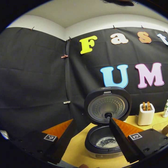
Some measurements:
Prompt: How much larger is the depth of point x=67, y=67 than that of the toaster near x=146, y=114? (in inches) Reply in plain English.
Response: Around 27.3in deeper.

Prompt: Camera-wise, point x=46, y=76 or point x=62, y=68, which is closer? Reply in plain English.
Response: Point x=46, y=76 is closest.

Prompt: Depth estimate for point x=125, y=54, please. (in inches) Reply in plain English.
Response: Estimated at 28.9in.

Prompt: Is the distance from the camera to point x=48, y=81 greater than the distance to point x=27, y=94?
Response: Yep.

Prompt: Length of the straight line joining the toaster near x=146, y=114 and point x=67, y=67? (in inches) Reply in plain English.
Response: Estimated: 44.1in.

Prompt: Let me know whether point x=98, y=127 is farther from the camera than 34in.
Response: Nope.

